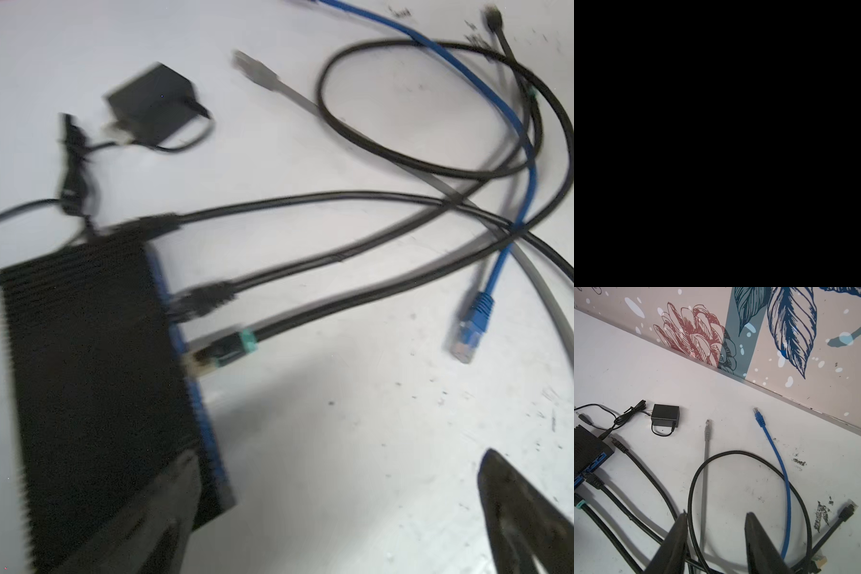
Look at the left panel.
- forward fingertip travel left to the switch at pixel (92, 372): 5.1 centimetres.
- sideways offset of the switch at pixel (92, 372) from fingertips: Left by 10.7 centimetres.
